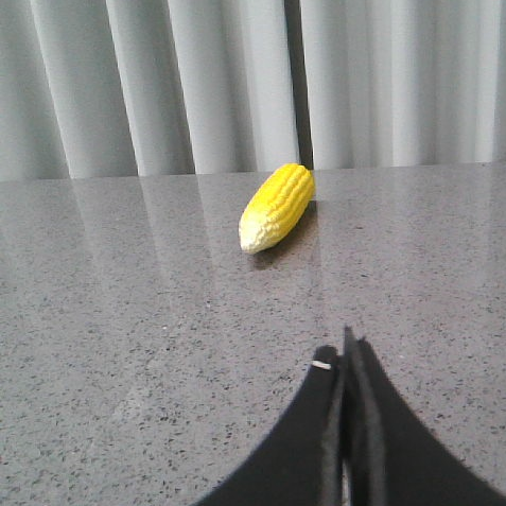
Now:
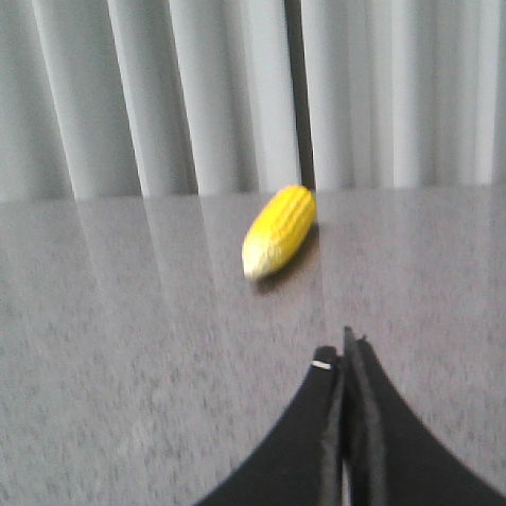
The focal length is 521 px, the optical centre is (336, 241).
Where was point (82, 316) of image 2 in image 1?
[77, 290]
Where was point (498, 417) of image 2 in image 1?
[497, 384]
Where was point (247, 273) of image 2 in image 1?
[244, 247]
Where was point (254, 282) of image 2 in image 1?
[251, 256]
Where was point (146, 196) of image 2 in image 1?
[143, 177]
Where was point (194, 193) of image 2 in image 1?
[191, 173]
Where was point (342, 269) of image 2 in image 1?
[340, 245]
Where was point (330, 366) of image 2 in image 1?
on the gripper
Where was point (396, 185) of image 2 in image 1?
[395, 164]
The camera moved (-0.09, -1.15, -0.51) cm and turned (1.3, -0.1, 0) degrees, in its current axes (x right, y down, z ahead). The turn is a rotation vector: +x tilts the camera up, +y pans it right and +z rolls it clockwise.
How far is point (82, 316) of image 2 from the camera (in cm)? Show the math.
In image 1: (77, 290)
Lens distortion: small
Corrected for the turn = (77, 290) rotated by (-1.3, 0.1, 0) degrees = (78, 302)
Shift in y = 302 - 316 = -14 px
Pixels from centre = 302 - 241 = 61 px
Depth = (focal length · move down - pixels from centre · move ahead) / shift = (521 · (-1.15) - 61 · (-0.51)) / (-14) = (-599.15 - (-31.11)) / (-14) = -568.04 / (-14) = 40.6 cm
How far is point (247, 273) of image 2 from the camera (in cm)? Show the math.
In image 1: (244, 247)
Lens distortion: small
Corrected for the turn = (244, 247) rotated by (-1.3, 0.1, 0) degrees = (245, 259)
Shift in y = 259 - 273 = -14 px
Pixels from centre = 259 - 241 = 18 px
Depth = (focal length · move down - pixels from centre · move ahead) / shift = (521 · (-1.15) - 18 · (-0.51)) / (-14) = (-599.15 - (-9.18)) / (-14) = -589.97 / (-14) = 42.1 cm
